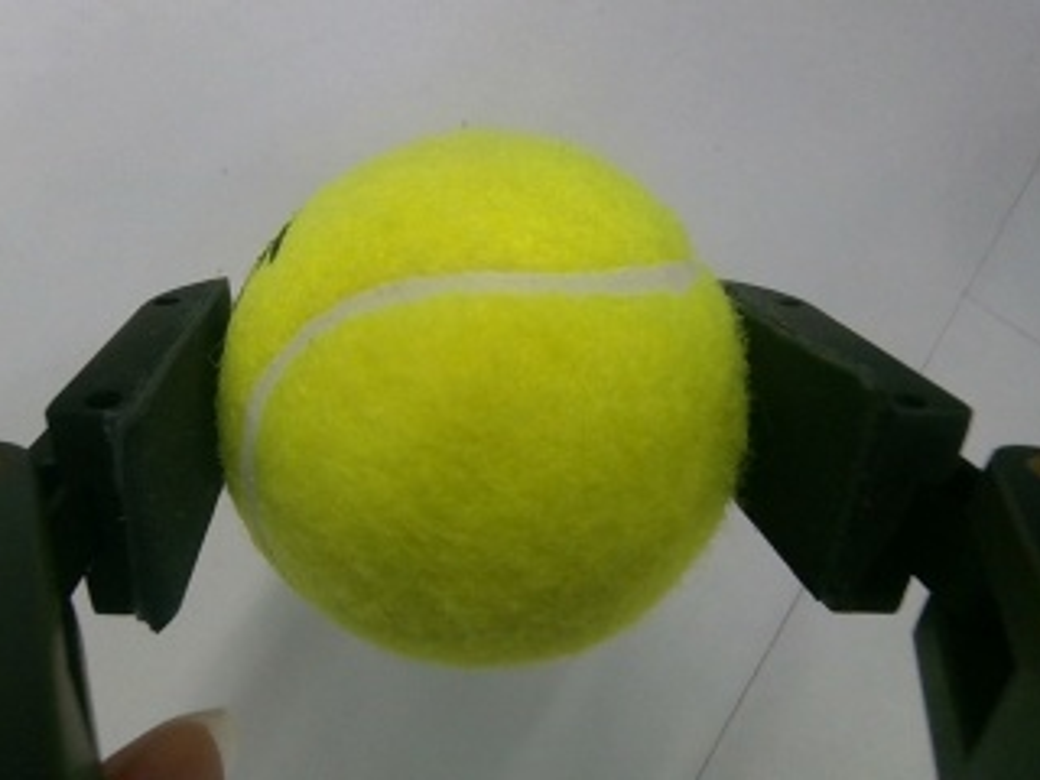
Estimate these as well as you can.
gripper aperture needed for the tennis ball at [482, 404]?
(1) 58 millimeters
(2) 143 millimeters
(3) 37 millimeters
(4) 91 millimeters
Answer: 1
